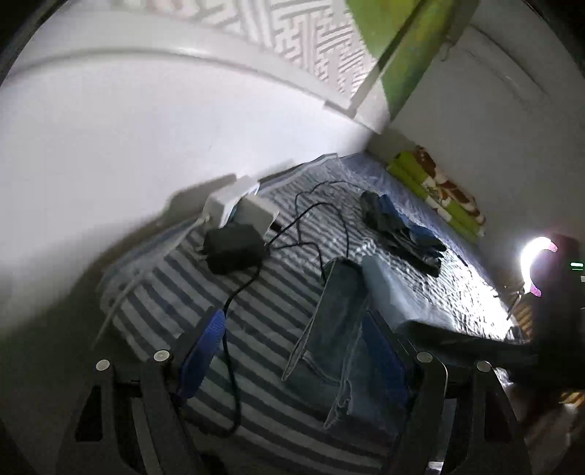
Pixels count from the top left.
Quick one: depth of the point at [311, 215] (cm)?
42.3
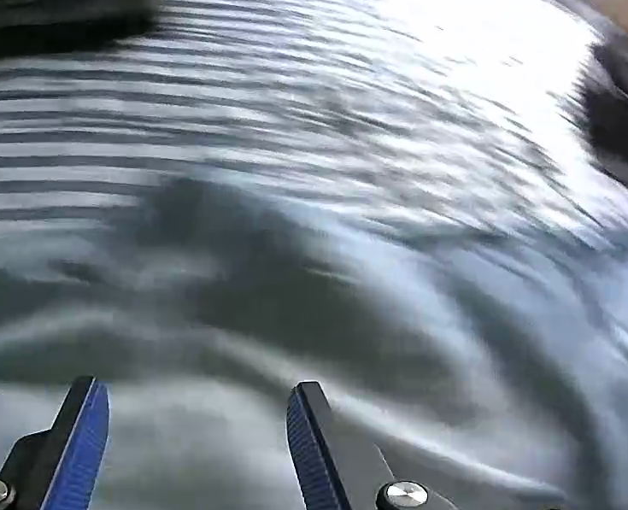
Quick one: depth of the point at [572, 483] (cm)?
25.8
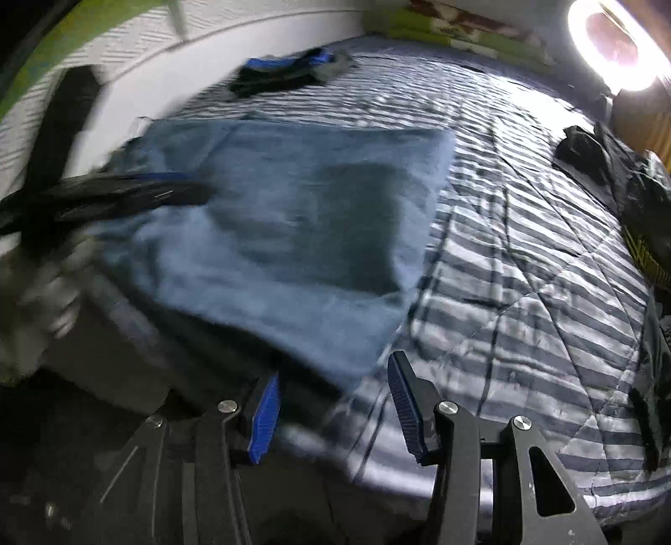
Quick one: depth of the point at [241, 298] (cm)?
14.5
